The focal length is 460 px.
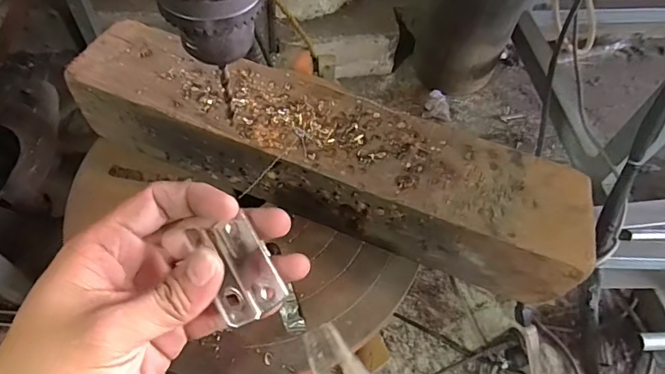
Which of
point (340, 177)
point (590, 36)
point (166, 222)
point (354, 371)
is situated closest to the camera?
point (354, 371)

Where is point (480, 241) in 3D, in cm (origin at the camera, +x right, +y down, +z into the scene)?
(10.3, 3.8, 32.4)

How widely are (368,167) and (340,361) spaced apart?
0.147 m

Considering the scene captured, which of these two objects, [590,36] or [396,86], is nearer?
[590,36]

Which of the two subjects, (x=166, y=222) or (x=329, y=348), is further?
(x=166, y=222)

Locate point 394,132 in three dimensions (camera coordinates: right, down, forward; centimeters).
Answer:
(4.7, -4.2, 35.6)

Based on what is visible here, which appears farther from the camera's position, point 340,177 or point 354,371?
point 340,177

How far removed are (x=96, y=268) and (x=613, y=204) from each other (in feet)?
2.543

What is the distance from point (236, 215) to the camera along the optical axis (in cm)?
26.1

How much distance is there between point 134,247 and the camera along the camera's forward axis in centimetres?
24.9

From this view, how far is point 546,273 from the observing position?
32.7 cm

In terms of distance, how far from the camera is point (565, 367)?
87.7 centimetres

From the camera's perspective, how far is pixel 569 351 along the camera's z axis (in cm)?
88.8

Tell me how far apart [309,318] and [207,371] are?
0.274 ft

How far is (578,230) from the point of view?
1.046ft

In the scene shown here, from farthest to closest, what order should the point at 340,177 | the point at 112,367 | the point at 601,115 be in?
the point at 601,115, the point at 340,177, the point at 112,367

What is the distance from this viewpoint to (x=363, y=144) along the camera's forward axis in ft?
1.146

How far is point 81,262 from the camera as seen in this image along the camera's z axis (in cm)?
22.6

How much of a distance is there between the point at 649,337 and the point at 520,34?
80.7cm

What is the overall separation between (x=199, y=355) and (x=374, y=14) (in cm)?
106.4

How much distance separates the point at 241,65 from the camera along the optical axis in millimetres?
378

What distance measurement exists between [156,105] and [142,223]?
0.426 feet

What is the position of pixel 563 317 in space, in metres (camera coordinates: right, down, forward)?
(0.461, 0.261, 0.939)
